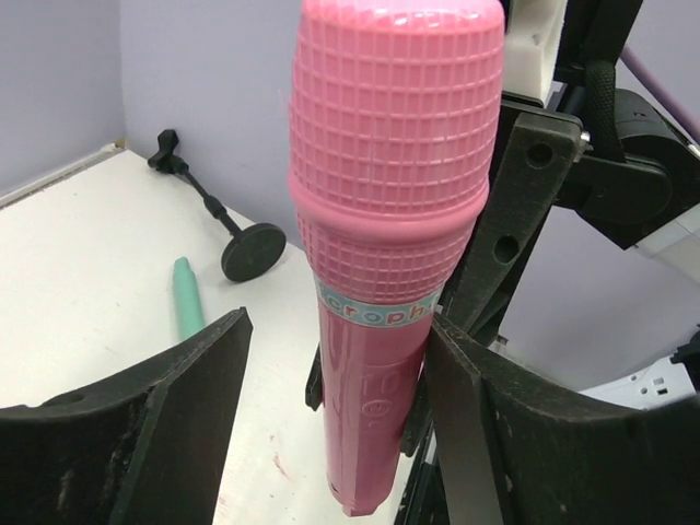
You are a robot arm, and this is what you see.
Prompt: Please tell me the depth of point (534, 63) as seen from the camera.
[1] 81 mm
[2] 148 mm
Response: 2

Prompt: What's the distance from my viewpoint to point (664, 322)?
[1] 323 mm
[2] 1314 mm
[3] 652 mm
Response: 3

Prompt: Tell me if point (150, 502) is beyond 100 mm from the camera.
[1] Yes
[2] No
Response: 2

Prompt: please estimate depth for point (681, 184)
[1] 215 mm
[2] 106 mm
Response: 1

